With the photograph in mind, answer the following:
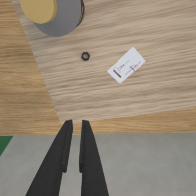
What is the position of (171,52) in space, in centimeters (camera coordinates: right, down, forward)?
(17.9, -11.2, 33.4)

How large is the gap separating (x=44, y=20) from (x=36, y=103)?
326mm

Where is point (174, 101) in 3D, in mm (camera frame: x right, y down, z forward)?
(232, 11, 415)

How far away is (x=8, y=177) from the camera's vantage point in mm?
590

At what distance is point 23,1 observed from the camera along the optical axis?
111 mm

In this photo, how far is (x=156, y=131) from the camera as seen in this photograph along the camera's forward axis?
0.485 metres

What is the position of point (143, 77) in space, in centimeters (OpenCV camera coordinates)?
(12.2, -5.7, 36.6)

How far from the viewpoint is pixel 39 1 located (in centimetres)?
11.2

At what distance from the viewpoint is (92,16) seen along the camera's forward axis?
28.3 centimetres

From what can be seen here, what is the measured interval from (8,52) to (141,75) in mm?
349

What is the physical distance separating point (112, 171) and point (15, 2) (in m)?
0.698

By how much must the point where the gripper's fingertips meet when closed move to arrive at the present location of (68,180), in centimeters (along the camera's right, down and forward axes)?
(-11.8, 35.2, 47.8)

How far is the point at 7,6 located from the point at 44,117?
0.312m

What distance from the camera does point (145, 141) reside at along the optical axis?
77.3 centimetres

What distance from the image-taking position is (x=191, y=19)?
0.978 feet

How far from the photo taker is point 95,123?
45.4 centimetres

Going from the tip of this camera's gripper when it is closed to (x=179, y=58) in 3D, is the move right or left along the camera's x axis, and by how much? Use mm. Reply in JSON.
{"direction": "right", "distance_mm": 219}

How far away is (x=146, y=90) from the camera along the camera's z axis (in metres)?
0.389

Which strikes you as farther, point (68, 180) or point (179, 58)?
point (68, 180)

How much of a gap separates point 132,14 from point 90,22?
0.091m

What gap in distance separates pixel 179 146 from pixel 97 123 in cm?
55.9
